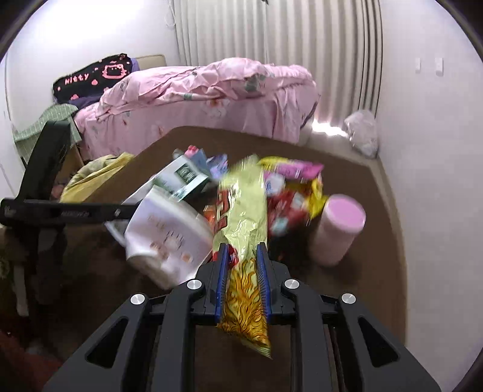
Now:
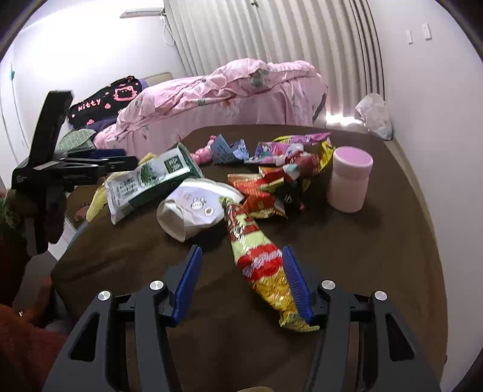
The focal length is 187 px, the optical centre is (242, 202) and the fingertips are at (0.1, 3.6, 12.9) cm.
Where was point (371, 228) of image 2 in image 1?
[347, 285]
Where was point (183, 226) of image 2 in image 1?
[161, 273]
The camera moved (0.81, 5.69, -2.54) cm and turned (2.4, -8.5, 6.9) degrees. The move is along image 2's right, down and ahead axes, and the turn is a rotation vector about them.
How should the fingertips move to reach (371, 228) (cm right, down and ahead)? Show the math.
Match in image 1: (347, 285)
Lens distortion: too large to triangulate
Depth by eye ~ 17.6 cm
Right of the camera ~ 14.8 cm
Down from the camera ~ 3.0 cm
Offset = (right, down, depth) - fingertips = (14.8, 3.0, 17.6) - (0.1, 3.6, 12.9) = (14.7, -0.6, 4.7) cm
Between the fingers? no
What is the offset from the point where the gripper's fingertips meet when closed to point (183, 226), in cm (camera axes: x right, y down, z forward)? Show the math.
Match in image 1: (161, 273)
Lens distortion: too large to triangulate
Depth by eye ~ 18.8 cm
Right of the camera ~ -6.1 cm
Down from the camera ~ 2.5 cm
Offset = (right, down, depth) - fingertips = (-6.1, 2.5, 18.8) - (0.1, 3.6, 12.9) = (-6.2, -1.1, 5.9) cm
Between the fingers? no
